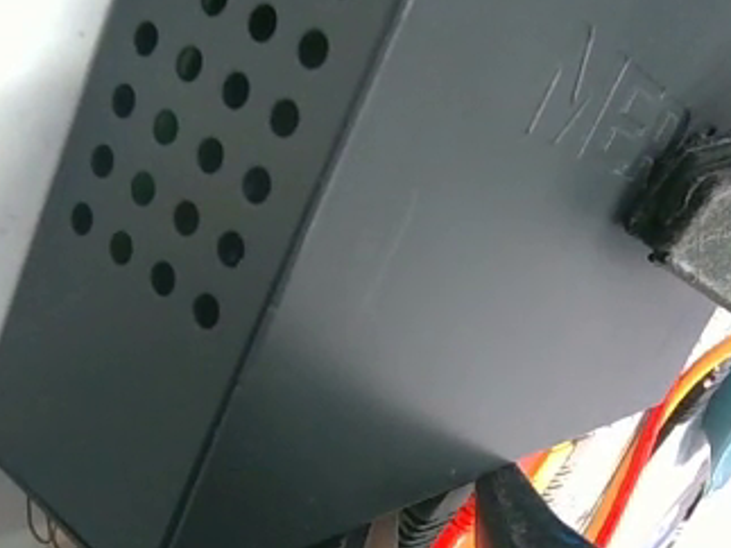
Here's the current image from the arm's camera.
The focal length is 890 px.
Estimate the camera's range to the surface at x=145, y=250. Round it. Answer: 7 cm.
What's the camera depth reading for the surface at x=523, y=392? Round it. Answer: 12 cm.
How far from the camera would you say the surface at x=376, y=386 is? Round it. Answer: 8 cm.
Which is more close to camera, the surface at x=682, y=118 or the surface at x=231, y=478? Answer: The surface at x=231, y=478.
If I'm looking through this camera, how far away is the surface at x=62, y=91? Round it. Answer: 7 cm.
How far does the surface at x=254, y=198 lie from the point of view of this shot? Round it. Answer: 7 cm.
